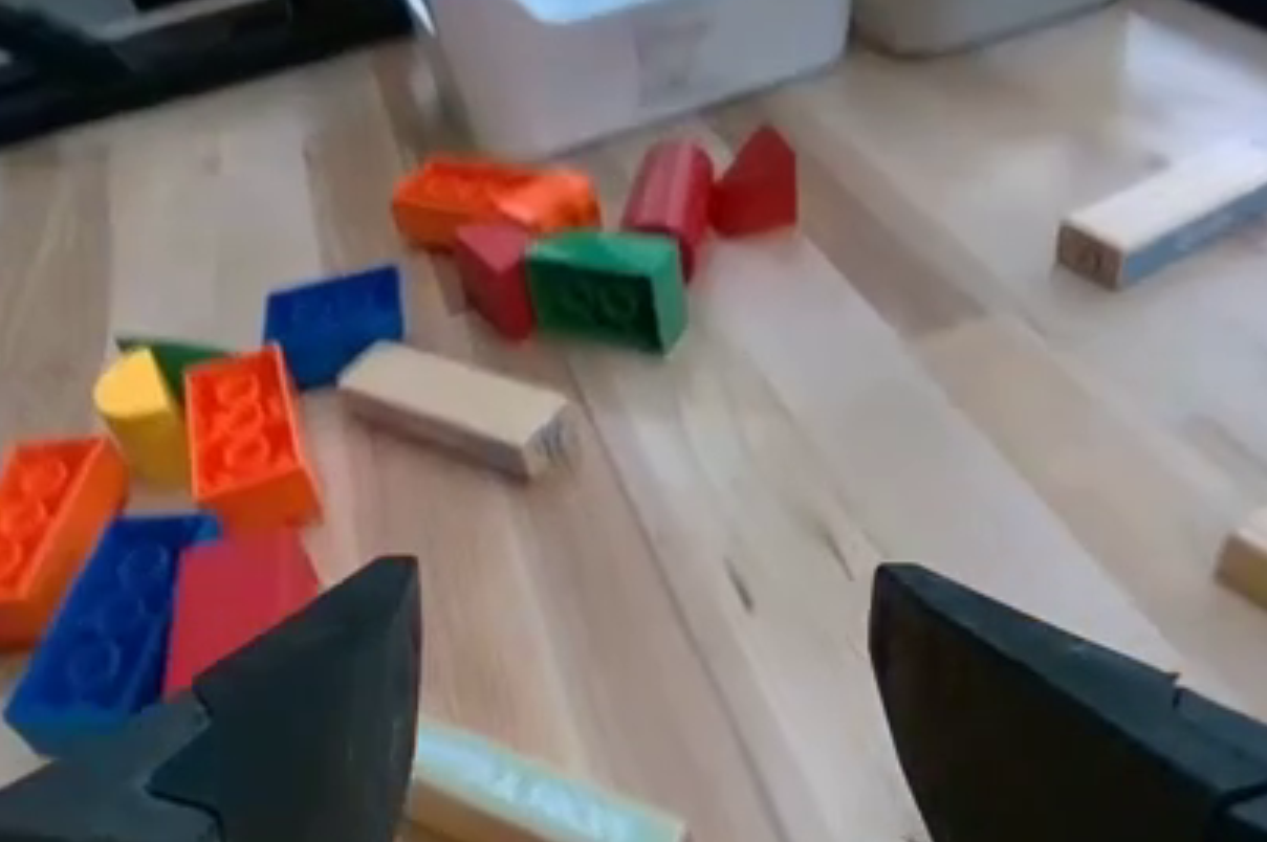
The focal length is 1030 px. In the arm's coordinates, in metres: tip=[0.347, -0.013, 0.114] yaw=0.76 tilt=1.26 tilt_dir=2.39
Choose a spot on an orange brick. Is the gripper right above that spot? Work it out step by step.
Orange brick: at (51, 501)
Spot straight below the gripper: below the image
Gap right in the image ≈ -0.178 m
Gap up in the image ≈ 0.146 m
Image right, in the arm's axes = (cos(yaw), sin(yaw)) = (cos(0.76), sin(0.76)) = (0.725, 0.689)
Image up, in the arm's axes = (-sin(yaw), cos(yaw)) = (-0.689, 0.725)
Move = gap right · image right + gap up · image up = -0.178 · (0.725, 0.689) + 0.146 · (-0.689, 0.725) = (-0.230, -0.017) m
Goal = tip + move = (0.347, -0.013) + (-0.230, -0.017) = (0.117, -0.030) m
Distance to move = √((-0.230)² + (-0.017)²) = 0.231 m
Lined up (within 0.02 m)? 0.231 ≥ 0.02, so no
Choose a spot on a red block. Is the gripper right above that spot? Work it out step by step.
Red block: at (756, 186)
Spot straight below the gripper: below the image
Gap right in the image ≈ 0.045 m
Gap up in the image ≈ 0.266 m
Image right, in the arm's axes = (cos(yaw), sin(yaw)) = (cos(0.76), sin(0.76)) = (0.725, 0.689)
Image up, in the arm's axes = (-sin(yaw), cos(yaw)) = (-0.689, 0.725)
Move = gap right · image right + gap up · image up = 0.045 · (0.725, 0.689) + 0.266 · (-0.689, 0.725) = (-0.151, 0.224) m
Goal = tip + move = (0.347, -0.013) + (-0.151, 0.224) = (0.196, 0.211) m
Distance to move = √((-0.151)² + 0.224²) = 0.270 m
Lined up (within 0.02 m)? 0.270 ≥ 0.02, so no
